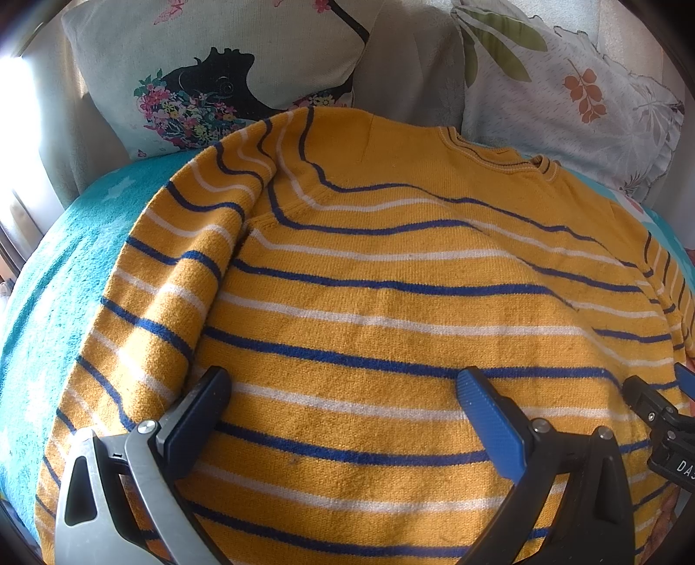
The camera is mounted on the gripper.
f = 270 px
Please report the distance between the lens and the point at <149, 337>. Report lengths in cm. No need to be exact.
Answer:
9 cm.
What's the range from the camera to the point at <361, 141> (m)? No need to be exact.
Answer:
0.21 m.
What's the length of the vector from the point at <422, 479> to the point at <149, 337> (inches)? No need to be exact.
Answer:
5 in.
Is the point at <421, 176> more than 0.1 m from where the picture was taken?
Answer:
Yes.
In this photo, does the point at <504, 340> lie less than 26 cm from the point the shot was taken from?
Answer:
Yes.
